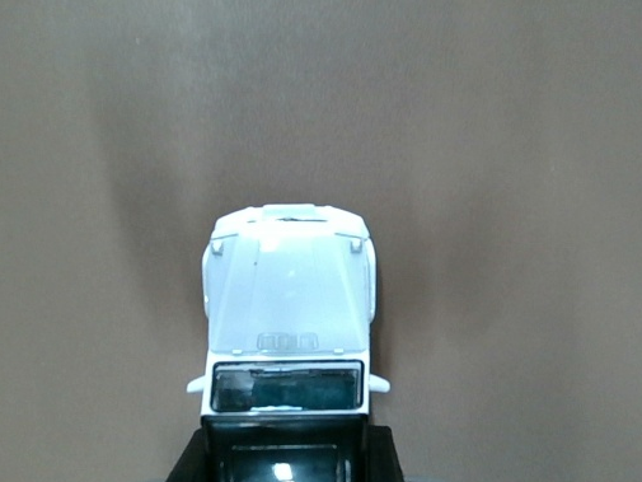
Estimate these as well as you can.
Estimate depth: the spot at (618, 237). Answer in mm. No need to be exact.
164mm from the camera.
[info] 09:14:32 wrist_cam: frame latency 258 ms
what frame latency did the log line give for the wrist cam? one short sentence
the log gives a frame latency of 258 ms.
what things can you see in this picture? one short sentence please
there's a white toy car with a black roof, held by dark gripper fingers, over a plain brownish-grey surface.
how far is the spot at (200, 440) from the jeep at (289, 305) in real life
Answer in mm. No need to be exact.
Looks like 53mm.
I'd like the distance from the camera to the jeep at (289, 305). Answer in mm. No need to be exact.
Roughly 133mm from the viewpoint.
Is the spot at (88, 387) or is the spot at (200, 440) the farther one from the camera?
The spot at (88, 387) lies farther out.
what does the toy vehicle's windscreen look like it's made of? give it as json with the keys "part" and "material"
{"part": "windscreen", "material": "clear plastic"}
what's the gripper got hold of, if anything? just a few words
a white and black toy car
